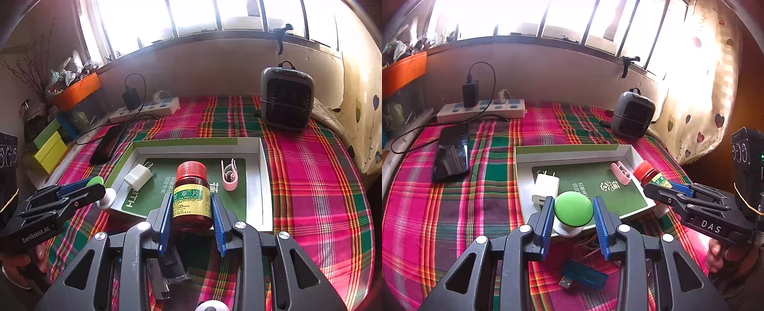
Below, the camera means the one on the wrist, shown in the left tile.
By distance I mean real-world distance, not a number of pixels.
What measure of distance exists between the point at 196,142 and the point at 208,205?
0.523 ft

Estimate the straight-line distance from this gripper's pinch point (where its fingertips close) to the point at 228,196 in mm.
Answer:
87

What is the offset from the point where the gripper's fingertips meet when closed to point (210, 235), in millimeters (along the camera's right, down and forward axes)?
(24, 55, 32)

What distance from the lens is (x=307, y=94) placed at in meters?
0.19

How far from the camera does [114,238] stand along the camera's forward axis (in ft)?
0.23

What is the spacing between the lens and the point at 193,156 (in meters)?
0.26

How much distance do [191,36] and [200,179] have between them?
44.7cm

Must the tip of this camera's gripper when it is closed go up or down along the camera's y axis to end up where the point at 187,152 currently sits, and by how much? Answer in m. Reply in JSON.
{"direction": "up", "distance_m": 0.051}

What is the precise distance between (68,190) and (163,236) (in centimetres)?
15.0

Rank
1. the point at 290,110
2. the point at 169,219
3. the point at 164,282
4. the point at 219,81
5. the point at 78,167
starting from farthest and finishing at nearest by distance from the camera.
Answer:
the point at 219,81 → the point at 78,167 → the point at 290,110 → the point at 164,282 → the point at 169,219

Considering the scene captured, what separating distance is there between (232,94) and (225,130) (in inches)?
8.03

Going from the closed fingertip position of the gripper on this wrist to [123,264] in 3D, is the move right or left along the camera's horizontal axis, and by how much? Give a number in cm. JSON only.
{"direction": "left", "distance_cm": 3.1}

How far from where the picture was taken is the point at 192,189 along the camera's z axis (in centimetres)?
10.9

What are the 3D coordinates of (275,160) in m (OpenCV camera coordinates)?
(0.146, 0.000, 0.223)

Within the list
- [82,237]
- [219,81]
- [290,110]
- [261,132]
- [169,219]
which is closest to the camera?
[169,219]

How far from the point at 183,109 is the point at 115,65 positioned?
0.37 m

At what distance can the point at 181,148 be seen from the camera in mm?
266

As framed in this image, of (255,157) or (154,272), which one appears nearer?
(154,272)

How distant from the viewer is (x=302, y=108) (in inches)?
8.34

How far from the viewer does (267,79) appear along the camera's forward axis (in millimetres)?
224

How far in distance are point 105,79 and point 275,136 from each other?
0.66 metres

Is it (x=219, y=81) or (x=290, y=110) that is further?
(x=219, y=81)

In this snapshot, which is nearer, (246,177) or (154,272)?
(154,272)

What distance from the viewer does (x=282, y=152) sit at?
23.0 cm

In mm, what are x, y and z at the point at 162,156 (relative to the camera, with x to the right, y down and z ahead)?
(-55, -9, 285)

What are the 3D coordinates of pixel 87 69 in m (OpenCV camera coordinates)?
(-0.419, -0.369, 0.400)

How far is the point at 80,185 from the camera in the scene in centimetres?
14.9
